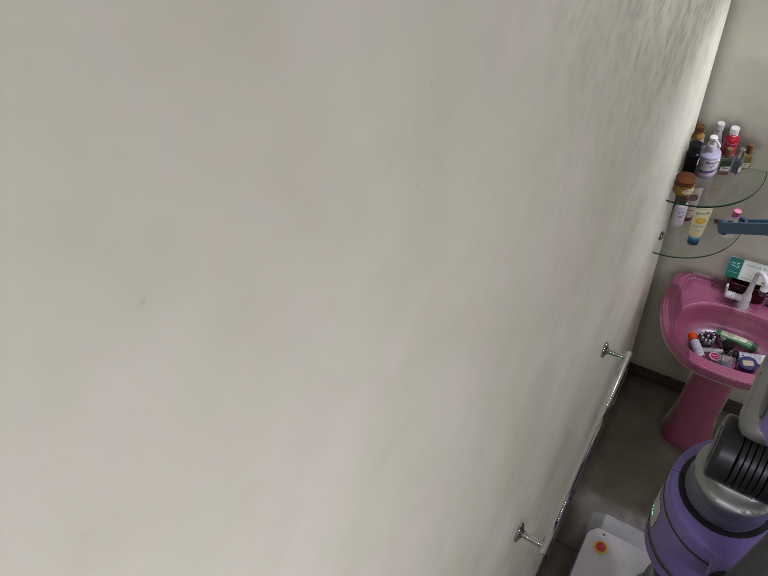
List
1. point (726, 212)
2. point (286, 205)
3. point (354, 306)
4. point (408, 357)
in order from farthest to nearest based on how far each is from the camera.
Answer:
point (726, 212)
point (408, 357)
point (354, 306)
point (286, 205)

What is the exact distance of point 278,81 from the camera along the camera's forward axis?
0.250m

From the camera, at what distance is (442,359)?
1.781 feet

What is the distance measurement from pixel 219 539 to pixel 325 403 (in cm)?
9.9

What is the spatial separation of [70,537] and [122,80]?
0.177 metres

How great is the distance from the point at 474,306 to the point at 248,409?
30.9 cm

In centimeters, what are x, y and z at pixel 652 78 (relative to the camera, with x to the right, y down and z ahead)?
(43.6, -34.0, 96.0)

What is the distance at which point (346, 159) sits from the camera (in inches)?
12.22

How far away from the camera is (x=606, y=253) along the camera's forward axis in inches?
45.41

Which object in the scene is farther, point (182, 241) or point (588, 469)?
point (588, 469)

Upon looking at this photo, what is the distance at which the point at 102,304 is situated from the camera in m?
0.212

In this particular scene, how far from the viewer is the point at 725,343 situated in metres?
2.105

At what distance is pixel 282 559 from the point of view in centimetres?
40.1

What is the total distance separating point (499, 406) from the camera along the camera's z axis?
803 millimetres

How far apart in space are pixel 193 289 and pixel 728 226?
1.929 m

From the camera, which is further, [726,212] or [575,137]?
[726,212]

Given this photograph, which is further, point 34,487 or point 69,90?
point 34,487

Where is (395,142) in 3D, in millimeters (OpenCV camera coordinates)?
(7, -85, 347)

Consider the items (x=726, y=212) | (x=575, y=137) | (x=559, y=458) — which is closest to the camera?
(x=575, y=137)

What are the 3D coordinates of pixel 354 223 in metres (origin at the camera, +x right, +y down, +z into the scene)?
(-0.017, -0.037, 0.338)

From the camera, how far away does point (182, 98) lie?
0.212 meters

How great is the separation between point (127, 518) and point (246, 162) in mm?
164

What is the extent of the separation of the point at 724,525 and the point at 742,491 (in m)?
0.136
